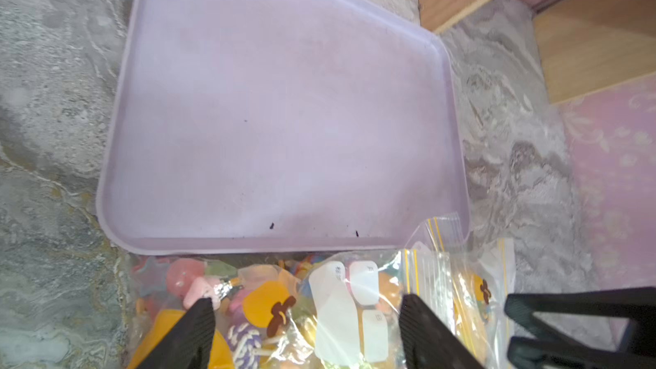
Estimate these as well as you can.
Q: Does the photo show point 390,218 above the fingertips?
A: yes
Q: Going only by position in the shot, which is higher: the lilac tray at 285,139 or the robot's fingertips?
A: the lilac tray at 285,139
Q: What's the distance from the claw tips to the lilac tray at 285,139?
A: 0.171 meters
